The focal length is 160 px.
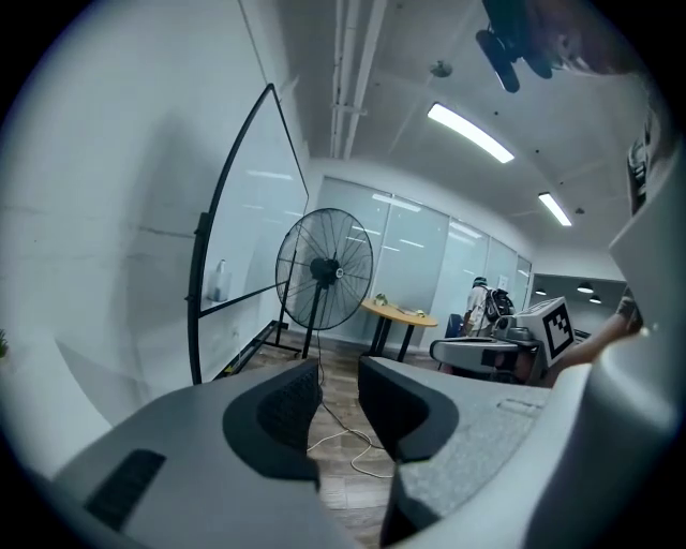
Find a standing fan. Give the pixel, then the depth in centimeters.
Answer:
(326, 270), 105.6 centimeters

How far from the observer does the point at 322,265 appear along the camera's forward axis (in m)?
1.05

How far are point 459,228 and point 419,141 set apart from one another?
1.75 m

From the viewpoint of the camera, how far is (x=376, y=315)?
2.47 m

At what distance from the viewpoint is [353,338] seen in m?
2.45

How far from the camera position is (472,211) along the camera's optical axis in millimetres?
2536

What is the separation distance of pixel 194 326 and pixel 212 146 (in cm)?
83.0

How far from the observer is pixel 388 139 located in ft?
7.51

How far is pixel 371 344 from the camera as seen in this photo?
2479 mm

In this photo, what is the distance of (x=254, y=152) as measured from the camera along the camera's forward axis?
510mm

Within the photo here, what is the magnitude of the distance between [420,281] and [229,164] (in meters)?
2.76

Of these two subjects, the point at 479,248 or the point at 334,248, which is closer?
the point at 334,248

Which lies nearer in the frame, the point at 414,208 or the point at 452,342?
the point at 452,342

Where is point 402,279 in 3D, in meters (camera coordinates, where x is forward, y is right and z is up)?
(2.515, 0.967, -0.079)

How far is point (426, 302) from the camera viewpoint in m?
2.58

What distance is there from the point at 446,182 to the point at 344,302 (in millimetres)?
2981

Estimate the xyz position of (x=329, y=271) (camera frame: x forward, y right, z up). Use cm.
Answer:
(106.0, -8.4, 1.7)

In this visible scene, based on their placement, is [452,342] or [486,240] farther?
[486,240]
